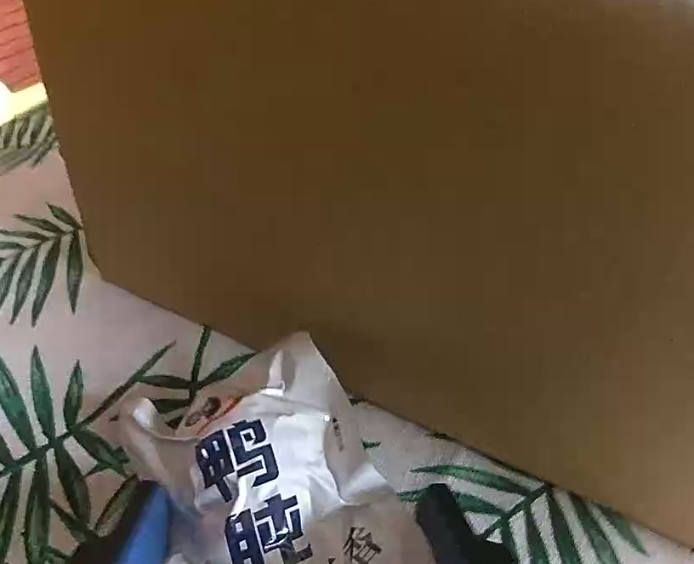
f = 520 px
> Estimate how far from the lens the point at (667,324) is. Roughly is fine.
approx. 8cm
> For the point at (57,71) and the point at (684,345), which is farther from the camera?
the point at (57,71)
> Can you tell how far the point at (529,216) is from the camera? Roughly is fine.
approx. 9cm
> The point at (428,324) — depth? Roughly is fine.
approx. 11cm
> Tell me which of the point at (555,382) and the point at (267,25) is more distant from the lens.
the point at (555,382)
